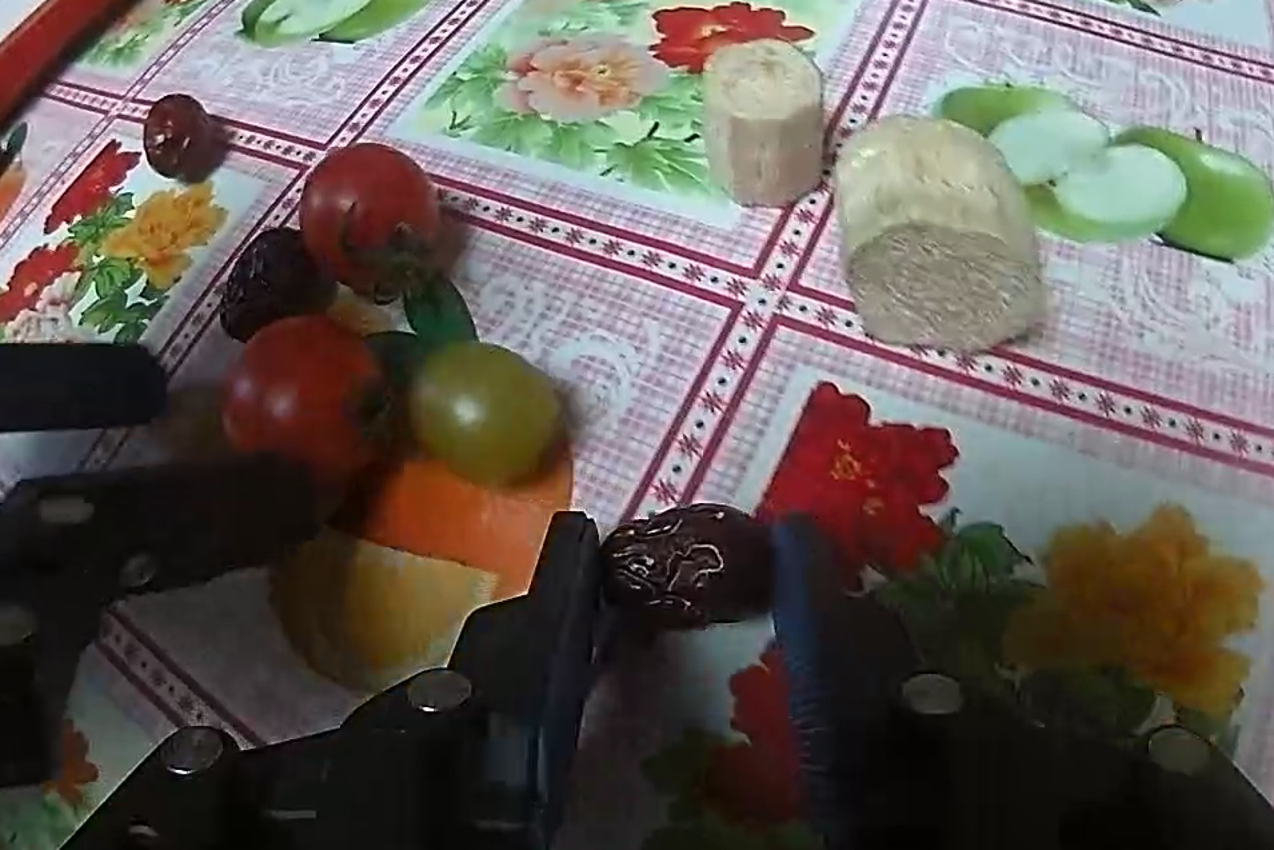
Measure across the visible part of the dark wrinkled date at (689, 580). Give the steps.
Actual span ≈ 1.8 cm
Edges: (684, 508), (693, 628)
Apparent span = √((693 - 684)² + (628 - 508)²) = 120 px
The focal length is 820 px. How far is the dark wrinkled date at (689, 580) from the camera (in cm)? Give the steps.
Depth = focal length × actual span / apparent span = 820 × 1.8 / 120 = 12.3 cm
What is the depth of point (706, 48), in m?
0.205
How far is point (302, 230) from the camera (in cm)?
16.0
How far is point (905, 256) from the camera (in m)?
0.132
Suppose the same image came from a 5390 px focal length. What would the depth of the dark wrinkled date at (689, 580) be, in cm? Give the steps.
Depth = focal length × actual span / apparent span = 5390 × 1.8 / 120 = 80.8 cm
